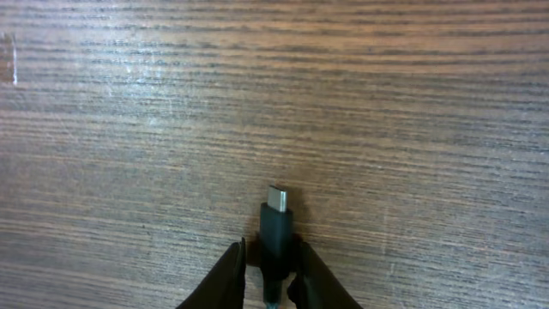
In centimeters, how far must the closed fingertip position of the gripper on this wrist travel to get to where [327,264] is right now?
2.0

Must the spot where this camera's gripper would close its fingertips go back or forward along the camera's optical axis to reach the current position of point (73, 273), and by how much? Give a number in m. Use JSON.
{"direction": "forward", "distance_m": 0.018}

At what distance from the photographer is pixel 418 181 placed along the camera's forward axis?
0.087 metres

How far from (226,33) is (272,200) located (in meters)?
0.055

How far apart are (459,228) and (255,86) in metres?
0.079

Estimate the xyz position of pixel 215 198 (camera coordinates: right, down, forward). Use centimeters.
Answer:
(-2.0, 1.6, 9.8)

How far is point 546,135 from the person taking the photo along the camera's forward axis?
7.9 cm

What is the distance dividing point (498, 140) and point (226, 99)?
0.084 meters

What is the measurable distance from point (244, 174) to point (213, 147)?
0.047ft

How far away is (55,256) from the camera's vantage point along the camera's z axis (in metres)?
0.113

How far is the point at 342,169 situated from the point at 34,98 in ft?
0.370

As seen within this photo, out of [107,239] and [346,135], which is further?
[107,239]

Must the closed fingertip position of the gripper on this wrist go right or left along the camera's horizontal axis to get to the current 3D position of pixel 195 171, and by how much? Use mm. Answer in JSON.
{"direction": "left", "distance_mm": 26}

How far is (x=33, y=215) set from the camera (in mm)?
110

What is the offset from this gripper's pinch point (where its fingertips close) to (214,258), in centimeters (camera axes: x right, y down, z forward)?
(-2.1, 0.4, 0.7)

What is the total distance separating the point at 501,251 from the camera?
3.42 inches

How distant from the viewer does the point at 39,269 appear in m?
0.115

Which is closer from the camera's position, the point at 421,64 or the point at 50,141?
the point at 421,64

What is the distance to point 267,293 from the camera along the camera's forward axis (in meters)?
0.098

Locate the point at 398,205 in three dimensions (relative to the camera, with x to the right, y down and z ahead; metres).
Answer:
(0.041, 0.017, 0.089)

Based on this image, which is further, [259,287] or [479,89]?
[259,287]

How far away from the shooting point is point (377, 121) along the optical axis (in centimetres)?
8.5

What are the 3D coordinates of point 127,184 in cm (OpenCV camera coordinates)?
(-5.3, 1.1, 10.2)

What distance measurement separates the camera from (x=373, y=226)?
91 millimetres

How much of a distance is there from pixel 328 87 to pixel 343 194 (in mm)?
35
